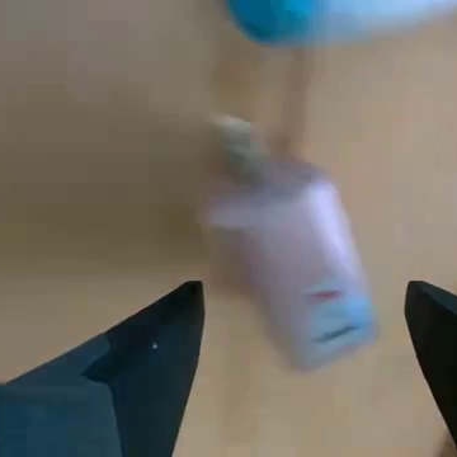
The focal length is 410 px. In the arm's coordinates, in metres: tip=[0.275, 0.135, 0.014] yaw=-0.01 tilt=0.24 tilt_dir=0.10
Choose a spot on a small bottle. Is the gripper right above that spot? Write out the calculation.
Small bottle: at (290, 274)
Spot straight below the gripper: (309, 300)
Gap right in the image ≈ -0.012 m
Gap up in the image ≈ 0.019 m
Image right, in the arm's axes = (cos(yaw), sin(yaw)) = (cos(-0.01), sin(-0.01)) = (1.000, -0.010)
Image up, in the arm's axes = (-sin(yaw), cos(yaw)) = (0.010, 1.000)
Move = gap right · image right + gap up · image up = -0.012 · (1.000, -0.010) + 0.019 · (0.010, 1.000) = (-0.012, 0.019) m
Target = tip + move = (0.275, 0.135) + (-0.012, 0.019) = (0.263, 0.154) m
Length of the move = √((-0.012)² + 0.019²) = 0.022 m
Lined up (within 0.02 m)? 0.022 ≥ 0.02, so no
